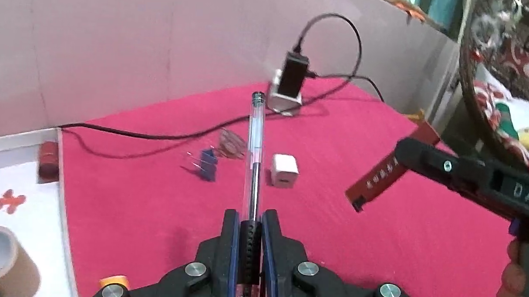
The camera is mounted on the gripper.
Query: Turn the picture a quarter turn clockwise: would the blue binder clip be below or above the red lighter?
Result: Above.
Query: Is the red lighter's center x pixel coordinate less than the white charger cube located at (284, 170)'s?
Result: No.
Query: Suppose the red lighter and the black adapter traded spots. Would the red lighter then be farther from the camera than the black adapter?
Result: Yes.
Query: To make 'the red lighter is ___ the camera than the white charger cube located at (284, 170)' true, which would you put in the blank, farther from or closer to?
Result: Closer to.
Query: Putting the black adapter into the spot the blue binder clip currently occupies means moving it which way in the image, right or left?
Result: Left.
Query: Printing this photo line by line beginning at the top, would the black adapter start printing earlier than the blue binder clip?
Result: Yes.
